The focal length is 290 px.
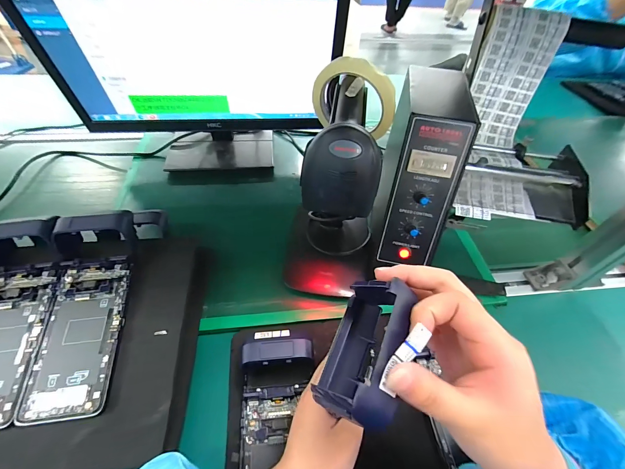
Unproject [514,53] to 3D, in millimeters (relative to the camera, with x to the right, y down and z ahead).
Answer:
(236, -211, 340)

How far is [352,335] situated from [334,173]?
131 millimetres

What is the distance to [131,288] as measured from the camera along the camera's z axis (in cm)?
34.6

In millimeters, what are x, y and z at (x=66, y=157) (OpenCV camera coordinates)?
(-521, -163, 616)

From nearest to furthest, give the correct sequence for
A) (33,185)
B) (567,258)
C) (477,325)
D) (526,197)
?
(477,325)
(526,197)
(567,258)
(33,185)

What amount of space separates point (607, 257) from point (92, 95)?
800mm

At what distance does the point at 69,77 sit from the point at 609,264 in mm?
821

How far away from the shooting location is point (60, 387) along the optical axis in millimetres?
288

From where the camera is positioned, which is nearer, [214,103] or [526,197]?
[526,197]

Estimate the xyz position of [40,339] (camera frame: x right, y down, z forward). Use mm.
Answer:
(-290, 113, 311)

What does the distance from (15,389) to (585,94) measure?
1.508 m

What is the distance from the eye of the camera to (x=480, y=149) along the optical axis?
381 mm

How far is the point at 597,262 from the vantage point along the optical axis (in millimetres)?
402

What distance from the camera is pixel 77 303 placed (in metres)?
0.330

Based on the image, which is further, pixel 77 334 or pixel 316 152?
pixel 77 334

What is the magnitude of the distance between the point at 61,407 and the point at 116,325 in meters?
0.082

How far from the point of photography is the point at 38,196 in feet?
1.882

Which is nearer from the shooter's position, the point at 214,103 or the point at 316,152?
the point at 316,152

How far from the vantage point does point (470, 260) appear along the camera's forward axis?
470 mm

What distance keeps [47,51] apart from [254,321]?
0.475m

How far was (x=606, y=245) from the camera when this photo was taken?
388 mm

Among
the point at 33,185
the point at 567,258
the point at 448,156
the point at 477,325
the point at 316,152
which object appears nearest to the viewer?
the point at 477,325

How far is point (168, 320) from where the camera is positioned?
0.336 meters
